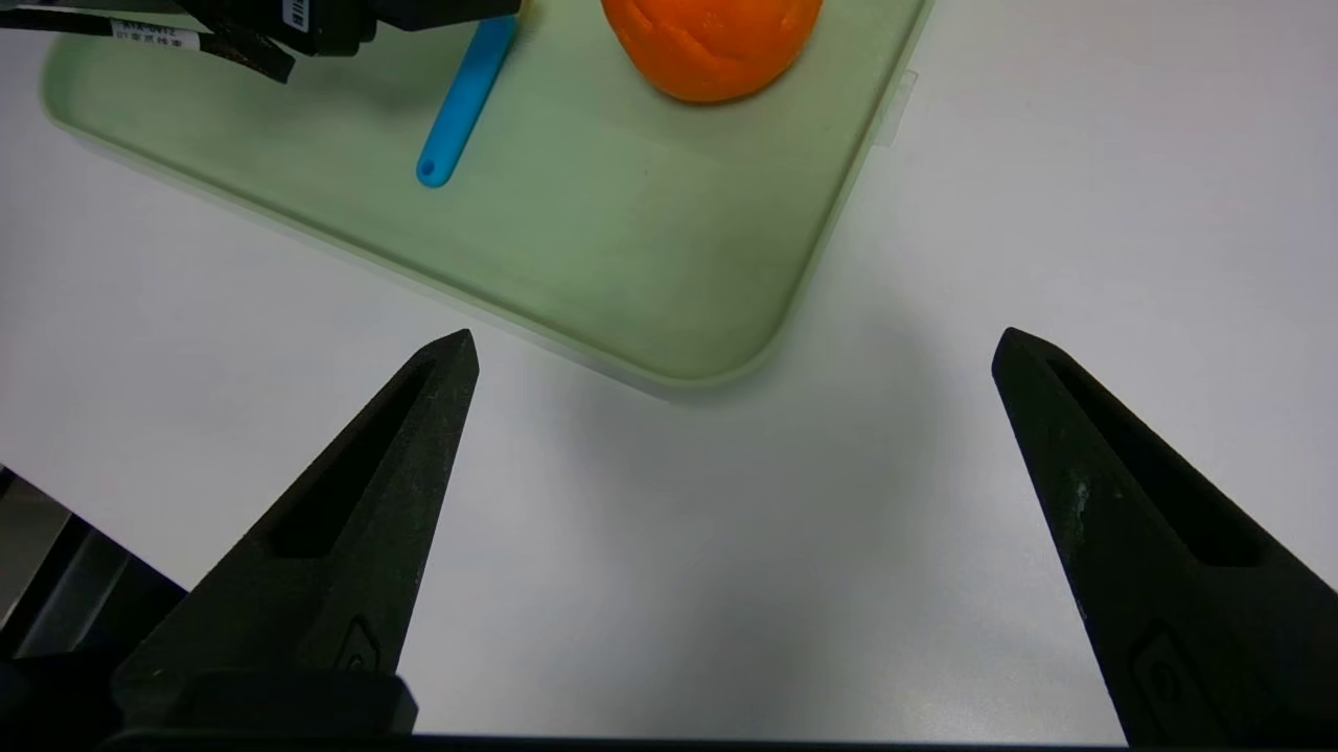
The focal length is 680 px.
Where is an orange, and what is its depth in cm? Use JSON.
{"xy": [713, 48], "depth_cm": 20.4}
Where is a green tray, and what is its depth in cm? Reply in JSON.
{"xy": [629, 217], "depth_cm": 24.9}
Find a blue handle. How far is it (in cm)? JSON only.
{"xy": [494, 32], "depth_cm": 26.9}
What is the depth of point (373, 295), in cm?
26.7
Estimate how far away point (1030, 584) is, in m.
0.196
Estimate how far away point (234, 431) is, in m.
0.267
